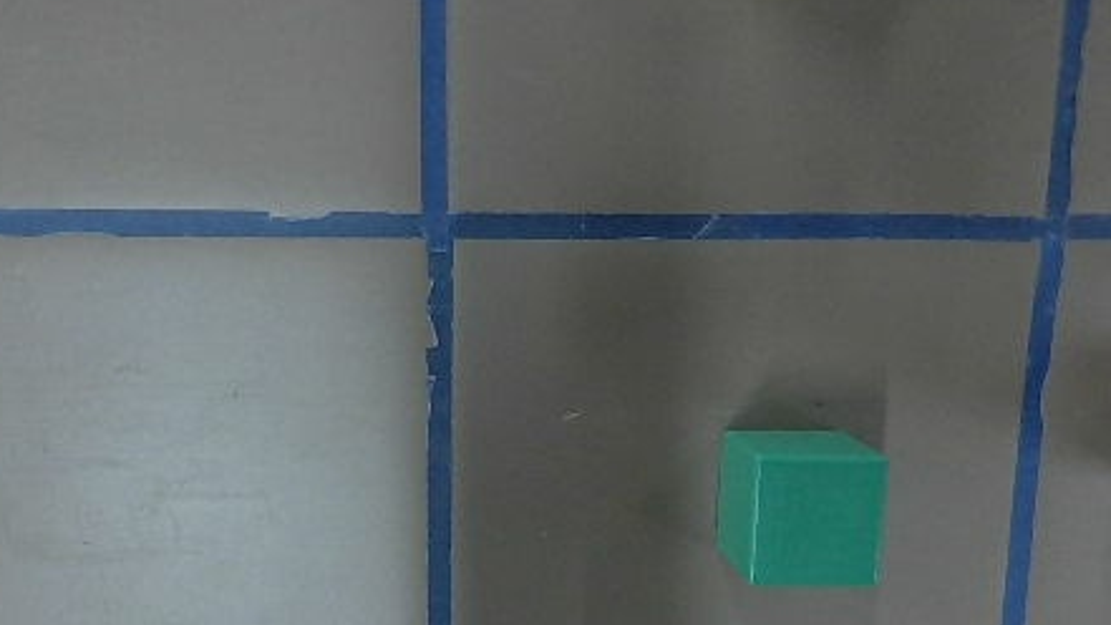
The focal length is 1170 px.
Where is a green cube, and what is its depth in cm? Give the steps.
Location: (802, 492)
Edges: (719, 509), (883, 509)
Size in the image = 883 - 719 = 164 px
Actual size ~ 6.1 cm
Distance from the camera = focal length * actual size / size in the image = 1170 * 6.1 / 164 = 43.5 cm
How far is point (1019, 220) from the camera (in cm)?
45.3
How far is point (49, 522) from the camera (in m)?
0.45
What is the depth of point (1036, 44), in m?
0.44
